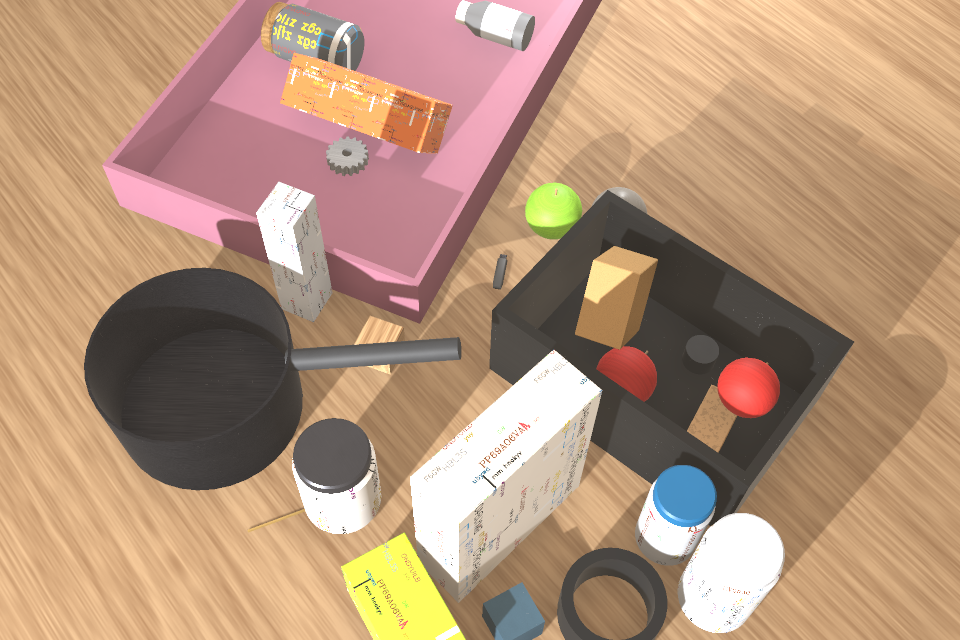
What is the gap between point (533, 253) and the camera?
124.7cm

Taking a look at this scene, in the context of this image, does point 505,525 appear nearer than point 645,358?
Yes

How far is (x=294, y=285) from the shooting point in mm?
1138

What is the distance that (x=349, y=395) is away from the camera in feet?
3.75

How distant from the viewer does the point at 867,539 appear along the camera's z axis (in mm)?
1067

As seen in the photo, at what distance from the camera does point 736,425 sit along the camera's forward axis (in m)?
1.13

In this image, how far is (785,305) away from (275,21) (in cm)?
73.1

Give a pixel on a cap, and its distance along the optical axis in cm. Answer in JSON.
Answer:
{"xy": [700, 354], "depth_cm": 114.6}

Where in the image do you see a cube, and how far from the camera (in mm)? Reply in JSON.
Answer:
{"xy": [513, 615], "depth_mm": 978}

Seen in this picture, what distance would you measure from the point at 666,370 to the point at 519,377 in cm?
16.6

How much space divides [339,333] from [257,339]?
0.09 meters

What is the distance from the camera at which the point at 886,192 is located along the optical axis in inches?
51.37

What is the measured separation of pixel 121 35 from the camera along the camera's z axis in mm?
1425

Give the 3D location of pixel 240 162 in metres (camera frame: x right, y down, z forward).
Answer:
(-0.296, -0.195, 1.308)

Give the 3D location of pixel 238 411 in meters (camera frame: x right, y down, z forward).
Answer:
(-0.257, 0.097, 1.126)

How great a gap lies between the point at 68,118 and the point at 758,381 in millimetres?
911

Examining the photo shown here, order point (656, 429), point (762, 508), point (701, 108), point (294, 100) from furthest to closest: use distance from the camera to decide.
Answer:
point (701, 108)
point (294, 100)
point (762, 508)
point (656, 429)

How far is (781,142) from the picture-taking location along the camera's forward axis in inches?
52.95

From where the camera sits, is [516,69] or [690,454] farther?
[516,69]
